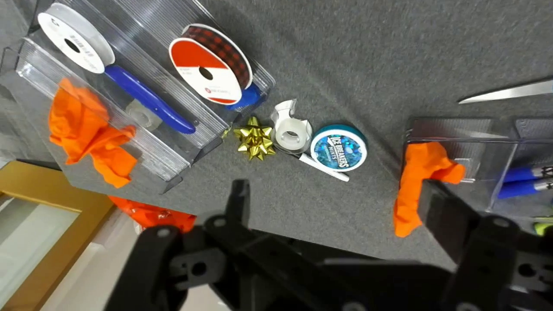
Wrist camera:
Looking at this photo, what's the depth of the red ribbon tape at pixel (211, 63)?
approximately 35.4 centimeters
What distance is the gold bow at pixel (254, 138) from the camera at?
approximately 46.1 centimeters
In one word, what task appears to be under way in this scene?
Sorting
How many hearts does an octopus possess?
An octopus possesses three hearts.
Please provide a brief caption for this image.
Robot gripper above assorted craft and desk supplies
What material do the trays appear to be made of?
The trays appear to be made of clear plastic.
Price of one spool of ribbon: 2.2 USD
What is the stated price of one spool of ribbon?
2.2 USD
